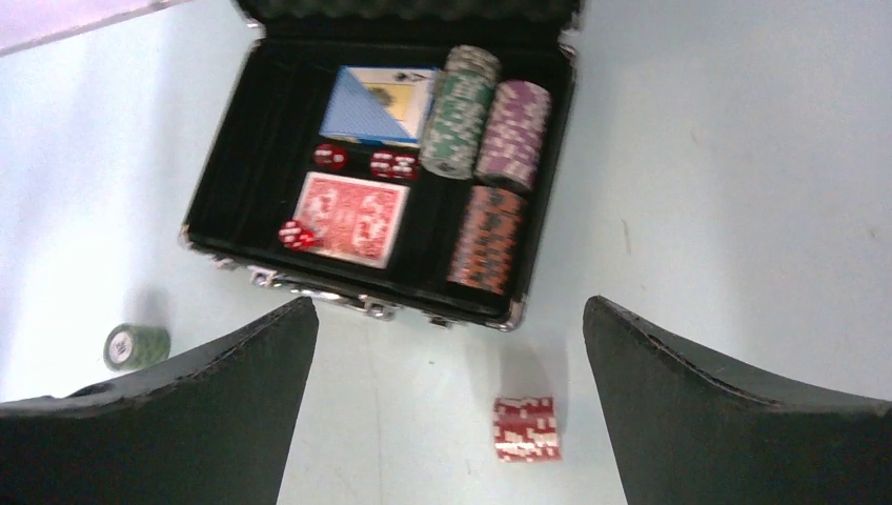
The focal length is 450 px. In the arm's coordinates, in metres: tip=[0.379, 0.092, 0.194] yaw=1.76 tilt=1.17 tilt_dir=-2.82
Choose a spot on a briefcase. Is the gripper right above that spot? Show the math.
Briefcase: pixel (326, 37)
Going straight down, the gripper lands at: (531, 342)
Error right in the image ≈ -0.152 m
Error up in the image ≈ 0.256 m
Image right, in the arm's axes = (cos(yaw), sin(yaw)) = (cos(1.76), sin(1.76)) = (-0.188, 0.982)
Image up, in the arm's axes = (-sin(yaw), cos(yaw)) = (-0.982, -0.188)
Move = error right × image right + error up × image up = -0.152 × (-0.188, 0.982) + 0.256 × (-0.982, -0.188) = (-0.223, -0.197) m
New position = tip + move = (0.379, 0.092) + (-0.223, -0.197) = (0.156, -0.105) m
Distance to move = √((-0.223)² + (-0.197)²) = 0.298 m
Lined up (within 0.02 m)? 0.298 ≥ 0.02, so no
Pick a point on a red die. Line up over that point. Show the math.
Red die: pixel (391, 165)
Going straight down, the gripper lands at: (531, 342)
Error right in the image ≈ -0.094 m
Error up in the image ≈ 0.134 m
Image right, in the arm's axes = (cos(yaw), sin(yaw)) = (cos(1.76), sin(1.76)) = (-0.188, 0.982)
Image up, in the arm's axes = (-sin(yaw), cos(yaw)) = (-0.982, -0.188)
Move = error right × image right + error up × image up = -0.094 × (-0.188, 0.982) + 0.134 × (-0.982, -0.188) = (-0.114, -0.118) m
New position = tip + move = (0.379, 0.092) + (-0.114, -0.118) = (0.265, -0.026) m
Distance to move = √((-0.114)² + (-0.118)²) = 0.164 m
Lined up before moving (within 0.02 m)? 0.164 ≥ 0.02, so no
